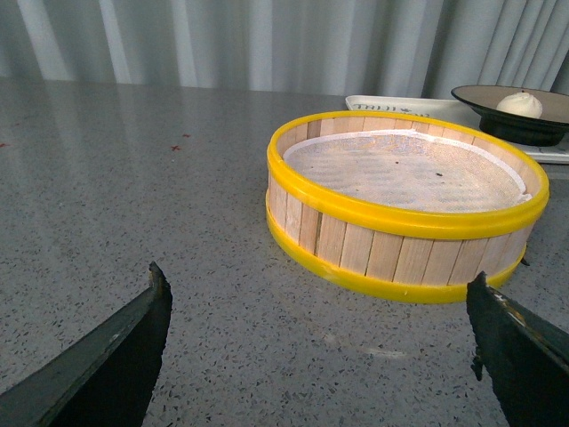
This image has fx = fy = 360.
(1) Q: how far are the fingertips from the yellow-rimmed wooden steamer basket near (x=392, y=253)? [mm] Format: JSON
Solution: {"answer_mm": 128}
